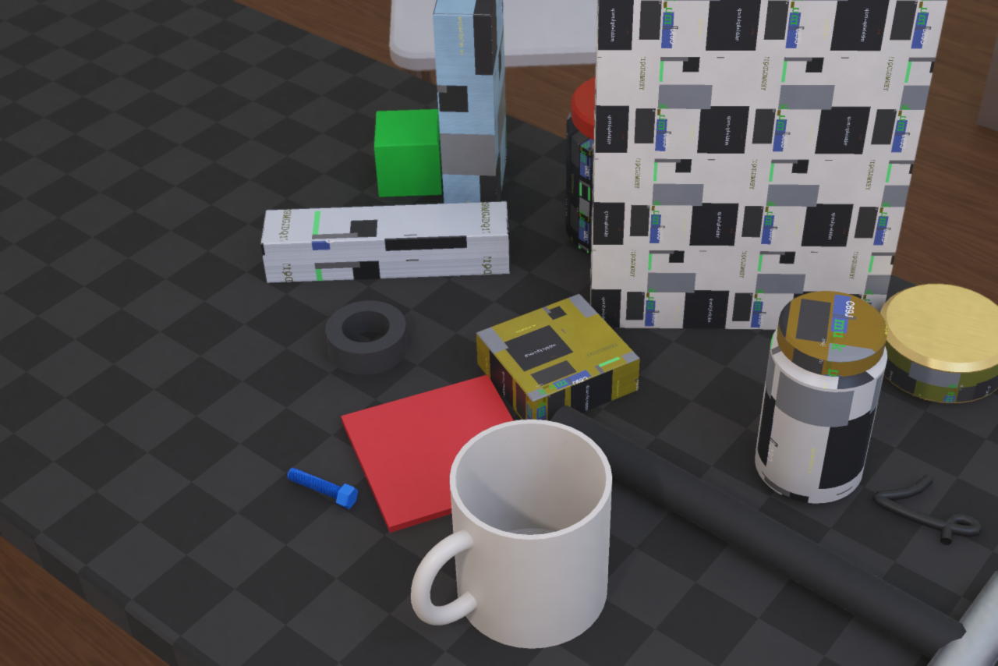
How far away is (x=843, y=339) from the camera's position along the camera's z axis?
771 mm

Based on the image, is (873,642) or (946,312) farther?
(946,312)

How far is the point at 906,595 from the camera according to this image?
0.758 m

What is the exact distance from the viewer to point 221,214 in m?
1.071

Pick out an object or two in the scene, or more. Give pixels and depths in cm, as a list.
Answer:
- tile [420, 446]: 87.6 cm
- jar [820, 396]: 77.6 cm

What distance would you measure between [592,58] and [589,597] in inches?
53.58

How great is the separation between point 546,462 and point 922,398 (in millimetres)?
271

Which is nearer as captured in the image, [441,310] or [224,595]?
[224,595]

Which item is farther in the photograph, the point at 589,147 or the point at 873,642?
the point at 589,147

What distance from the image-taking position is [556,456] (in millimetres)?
782

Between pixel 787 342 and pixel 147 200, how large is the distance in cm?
54.0

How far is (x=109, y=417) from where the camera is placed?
2.982 ft

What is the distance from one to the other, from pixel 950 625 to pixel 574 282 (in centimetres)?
36.9

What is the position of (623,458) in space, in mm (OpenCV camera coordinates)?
(74, 74, 840)

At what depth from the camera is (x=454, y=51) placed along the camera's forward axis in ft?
3.157

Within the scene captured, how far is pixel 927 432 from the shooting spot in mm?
882

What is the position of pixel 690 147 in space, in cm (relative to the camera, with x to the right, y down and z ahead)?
(11.7, -11.3, 86.3)

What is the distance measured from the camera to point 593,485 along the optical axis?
77.1 cm
